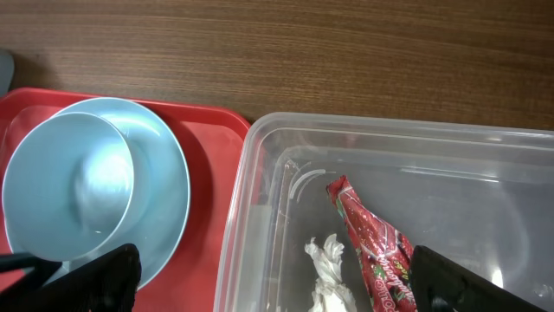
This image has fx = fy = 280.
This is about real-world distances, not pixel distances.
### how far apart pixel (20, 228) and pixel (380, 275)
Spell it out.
twenty-nine centimetres

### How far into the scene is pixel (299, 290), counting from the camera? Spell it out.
twenty-three centimetres

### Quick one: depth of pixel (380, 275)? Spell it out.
twenty-one centimetres

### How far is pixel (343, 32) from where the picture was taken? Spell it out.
twenty-seven centimetres

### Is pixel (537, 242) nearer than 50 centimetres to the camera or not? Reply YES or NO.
YES

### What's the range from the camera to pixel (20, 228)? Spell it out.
twenty-three centimetres

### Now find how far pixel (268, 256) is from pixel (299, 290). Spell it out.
four centimetres

